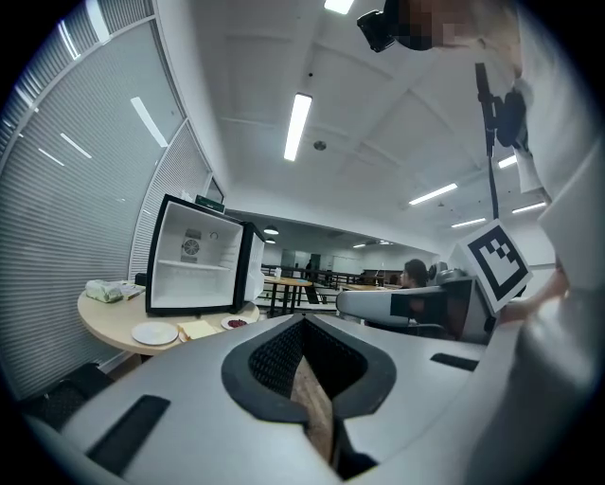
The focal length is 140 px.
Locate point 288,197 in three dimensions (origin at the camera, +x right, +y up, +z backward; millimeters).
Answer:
(-359, 1142, -3534)

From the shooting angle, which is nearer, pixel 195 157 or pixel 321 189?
pixel 195 157

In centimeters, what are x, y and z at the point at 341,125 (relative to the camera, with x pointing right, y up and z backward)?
(76.6, 232.2, -234.4)

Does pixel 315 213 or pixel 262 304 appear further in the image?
pixel 315 213

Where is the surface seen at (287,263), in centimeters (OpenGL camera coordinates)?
(-52.0, -73.3, -485.7)

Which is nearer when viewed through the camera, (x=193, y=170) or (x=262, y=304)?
(x=193, y=170)

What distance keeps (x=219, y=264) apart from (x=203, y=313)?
307 mm

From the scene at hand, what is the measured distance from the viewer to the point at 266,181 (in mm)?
3458

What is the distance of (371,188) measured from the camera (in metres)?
3.845

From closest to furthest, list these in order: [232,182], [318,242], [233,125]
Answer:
[233,125] → [232,182] → [318,242]

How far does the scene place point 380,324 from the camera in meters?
0.110

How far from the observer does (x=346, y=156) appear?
2.999 metres

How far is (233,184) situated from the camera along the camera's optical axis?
3270 mm

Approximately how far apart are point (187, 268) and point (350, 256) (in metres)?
5.059

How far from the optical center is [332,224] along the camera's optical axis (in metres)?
3.685

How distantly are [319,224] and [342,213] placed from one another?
2.427 ft

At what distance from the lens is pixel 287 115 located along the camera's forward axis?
6.694 feet

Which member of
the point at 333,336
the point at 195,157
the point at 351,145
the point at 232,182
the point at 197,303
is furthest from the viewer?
the point at 232,182

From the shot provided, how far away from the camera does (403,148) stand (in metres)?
2.499

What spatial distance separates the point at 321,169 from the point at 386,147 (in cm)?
162.7

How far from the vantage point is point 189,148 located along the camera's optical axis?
4.409 ft

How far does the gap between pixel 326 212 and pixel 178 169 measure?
3189 millimetres

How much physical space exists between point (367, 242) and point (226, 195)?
4.864 meters
